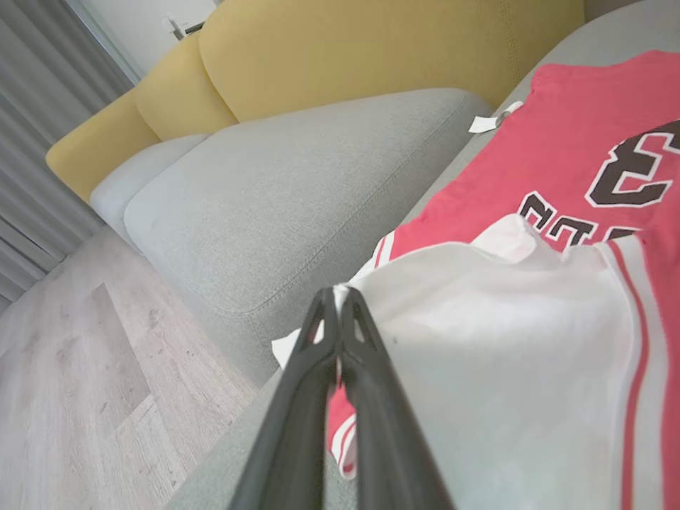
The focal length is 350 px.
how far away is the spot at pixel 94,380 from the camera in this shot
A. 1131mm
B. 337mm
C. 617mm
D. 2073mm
A.
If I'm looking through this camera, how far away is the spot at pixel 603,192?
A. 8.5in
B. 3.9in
A.
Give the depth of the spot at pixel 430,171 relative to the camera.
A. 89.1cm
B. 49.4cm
B.
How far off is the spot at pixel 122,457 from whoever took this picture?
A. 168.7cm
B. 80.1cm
B.
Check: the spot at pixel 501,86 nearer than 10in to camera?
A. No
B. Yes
A.
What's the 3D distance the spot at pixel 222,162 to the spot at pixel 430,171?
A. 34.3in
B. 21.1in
B.
